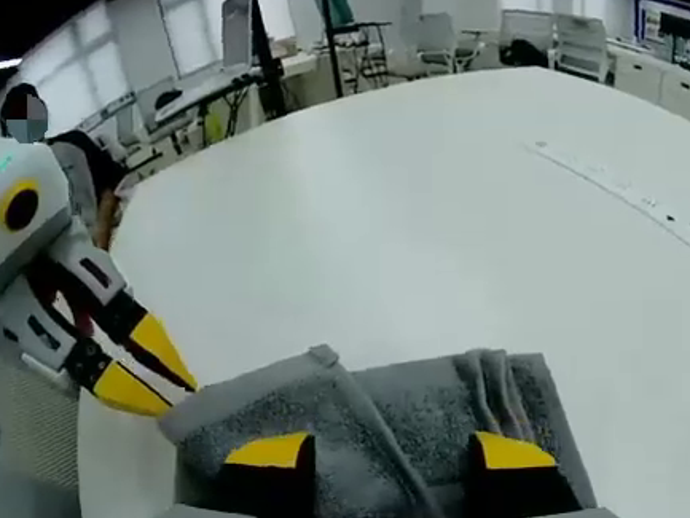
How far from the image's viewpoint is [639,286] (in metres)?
0.183

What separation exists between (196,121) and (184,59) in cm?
114.3

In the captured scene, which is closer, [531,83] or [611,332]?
[611,332]

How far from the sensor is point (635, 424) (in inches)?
4.61

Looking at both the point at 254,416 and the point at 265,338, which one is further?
the point at 265,338

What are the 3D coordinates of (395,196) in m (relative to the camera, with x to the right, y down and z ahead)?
(0.051, -0.063, 0.336)

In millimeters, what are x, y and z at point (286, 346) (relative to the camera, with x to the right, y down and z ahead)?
(-41, 59, 223)

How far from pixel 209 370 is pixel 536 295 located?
23.8 centimetres

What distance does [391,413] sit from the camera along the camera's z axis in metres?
0.129

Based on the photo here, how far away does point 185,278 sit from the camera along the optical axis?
0.316 meters

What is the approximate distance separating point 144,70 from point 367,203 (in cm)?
469.4

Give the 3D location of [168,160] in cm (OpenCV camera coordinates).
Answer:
(-210.1, -119.2, 349.0)

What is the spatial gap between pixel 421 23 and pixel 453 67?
649 mm

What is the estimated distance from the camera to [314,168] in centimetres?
43.8

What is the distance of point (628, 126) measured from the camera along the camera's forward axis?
41.3 cm

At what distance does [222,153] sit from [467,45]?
131.55 inches

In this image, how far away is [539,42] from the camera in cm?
188.5

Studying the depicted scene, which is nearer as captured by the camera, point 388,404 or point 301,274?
point 388,404

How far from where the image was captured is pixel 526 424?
116 millimetres

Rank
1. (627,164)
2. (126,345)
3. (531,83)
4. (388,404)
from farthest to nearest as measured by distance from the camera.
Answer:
(531,83) > (627,164) > (126,345) > (388,404)

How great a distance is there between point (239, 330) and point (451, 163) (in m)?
0.293

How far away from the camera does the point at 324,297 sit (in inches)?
9.89

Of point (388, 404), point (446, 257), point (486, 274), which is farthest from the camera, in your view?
point (446, 257)
